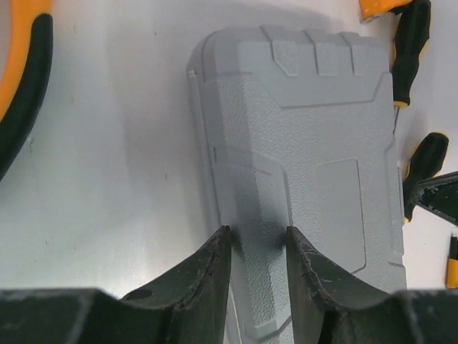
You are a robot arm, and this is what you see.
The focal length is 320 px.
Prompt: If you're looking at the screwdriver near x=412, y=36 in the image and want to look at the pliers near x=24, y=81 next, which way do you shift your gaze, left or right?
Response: left

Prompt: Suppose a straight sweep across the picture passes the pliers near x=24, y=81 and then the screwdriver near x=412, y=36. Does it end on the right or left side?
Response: right

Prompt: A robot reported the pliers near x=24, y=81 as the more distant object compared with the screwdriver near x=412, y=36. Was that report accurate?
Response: no

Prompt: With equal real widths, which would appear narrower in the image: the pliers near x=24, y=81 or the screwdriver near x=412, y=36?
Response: the screwdriver

